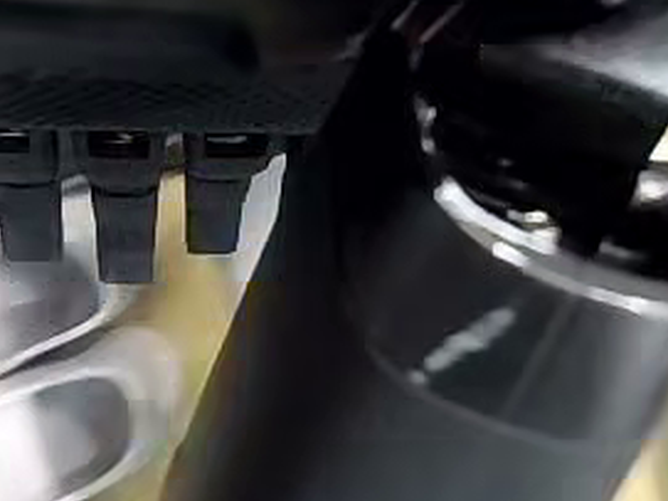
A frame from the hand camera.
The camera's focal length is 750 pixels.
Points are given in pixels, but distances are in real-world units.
Distance (point (129, 188), point (301, 201))	90 mm
point (50, 154) z-depth	120 mm
depth at point (240, 494)	66 mm
distance from point (20, 191) to point (38, 156)	18 mm
point (129, 188) distance from lens	144 mm
